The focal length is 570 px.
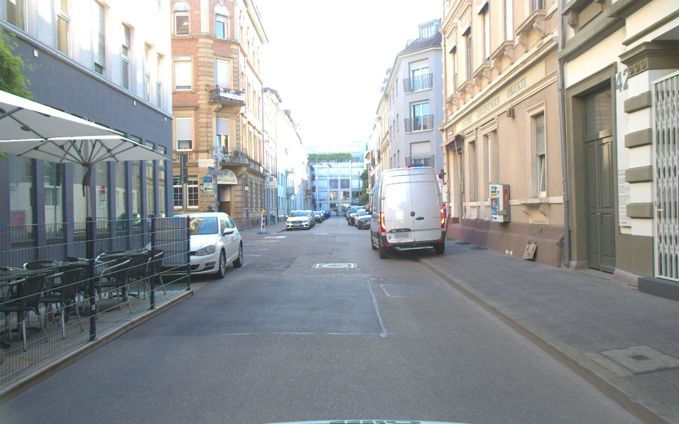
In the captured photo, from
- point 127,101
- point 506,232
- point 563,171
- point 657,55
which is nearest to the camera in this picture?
point 657,55

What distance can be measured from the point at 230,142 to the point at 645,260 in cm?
3426

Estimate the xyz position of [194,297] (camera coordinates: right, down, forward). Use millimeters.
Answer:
(-2670, 1500, 10113)

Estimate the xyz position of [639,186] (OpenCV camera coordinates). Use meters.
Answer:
(4.62, -0.34, 8.97)

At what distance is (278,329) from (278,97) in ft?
205

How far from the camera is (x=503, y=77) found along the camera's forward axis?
15.9m

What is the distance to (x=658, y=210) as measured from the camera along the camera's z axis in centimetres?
844

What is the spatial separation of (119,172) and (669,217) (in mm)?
16432

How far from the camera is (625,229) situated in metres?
9.67

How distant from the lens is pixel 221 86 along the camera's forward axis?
39.7 m

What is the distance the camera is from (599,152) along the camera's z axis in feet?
36.1

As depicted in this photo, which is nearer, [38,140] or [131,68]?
[38,140]

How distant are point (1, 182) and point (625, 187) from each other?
39.7 ft

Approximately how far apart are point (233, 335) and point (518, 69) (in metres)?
11.0

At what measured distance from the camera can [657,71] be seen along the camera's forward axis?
854cm

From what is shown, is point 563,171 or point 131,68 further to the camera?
point 131,68

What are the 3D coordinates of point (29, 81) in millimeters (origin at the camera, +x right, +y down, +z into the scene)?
(-6066, -2327, 10963)

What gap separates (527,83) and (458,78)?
28.0ft

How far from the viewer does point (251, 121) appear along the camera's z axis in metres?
46.3

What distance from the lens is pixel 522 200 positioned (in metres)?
14.5

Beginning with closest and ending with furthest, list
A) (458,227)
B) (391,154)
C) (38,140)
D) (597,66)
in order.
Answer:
(38,140) → (597,66) → (458,227) → (391,154)

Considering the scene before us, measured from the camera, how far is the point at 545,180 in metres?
14.3

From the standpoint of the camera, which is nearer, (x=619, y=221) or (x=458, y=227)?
(x=619, y=221)
